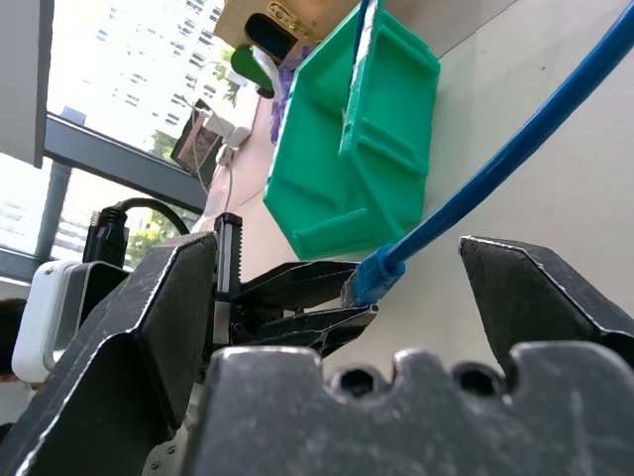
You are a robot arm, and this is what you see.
The camera is separated from the small teal-green straight-walled plastic bin at <382, 149> by 24 centimeters.
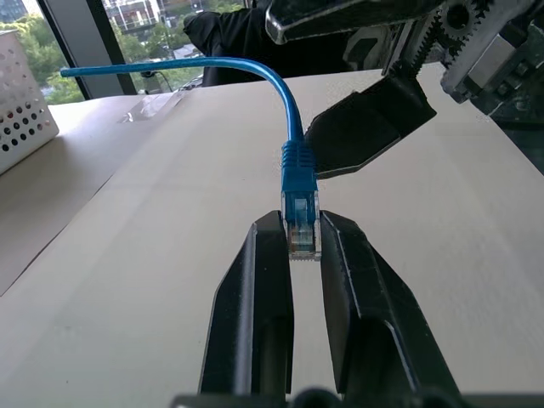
The camera is separated from the spot at <395, 130> by 14 centimeters.
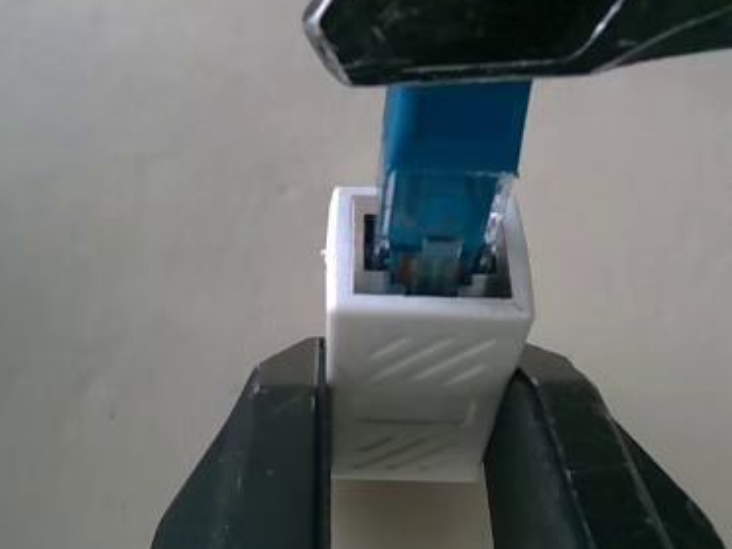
The camera is separated from the white coupler at <422, 376> by 8 centimeters.
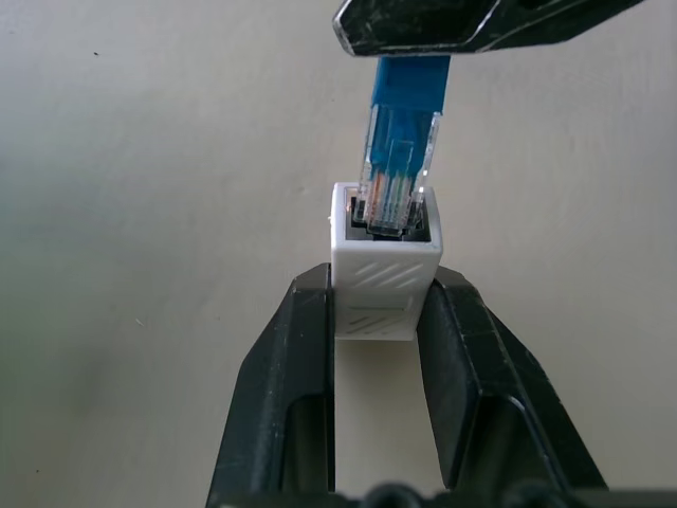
The camera is separated from the white coupler at <383, 287> by 8 centimeters.
